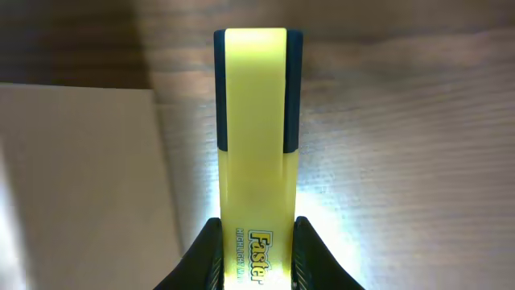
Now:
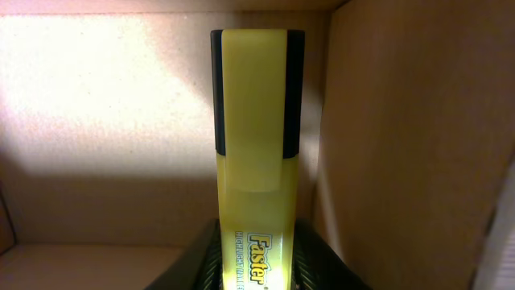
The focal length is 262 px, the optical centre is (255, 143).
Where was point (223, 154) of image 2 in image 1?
moved
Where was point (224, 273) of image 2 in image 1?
moved
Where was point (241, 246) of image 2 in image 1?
moved
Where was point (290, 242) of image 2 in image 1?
moved
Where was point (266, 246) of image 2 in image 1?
moved
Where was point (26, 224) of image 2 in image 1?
out of view
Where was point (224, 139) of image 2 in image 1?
moved
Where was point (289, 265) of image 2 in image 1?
moved
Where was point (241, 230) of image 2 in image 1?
moved
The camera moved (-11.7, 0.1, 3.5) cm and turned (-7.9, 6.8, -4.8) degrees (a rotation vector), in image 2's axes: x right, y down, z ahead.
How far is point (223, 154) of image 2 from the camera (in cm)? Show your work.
In image 1: it moved, so can't triangulate
Depth ≈ 7.5 cm
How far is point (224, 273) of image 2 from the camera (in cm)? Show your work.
In image 1: it moved, so can't triangulate
Depth ≈ 8.5 cm
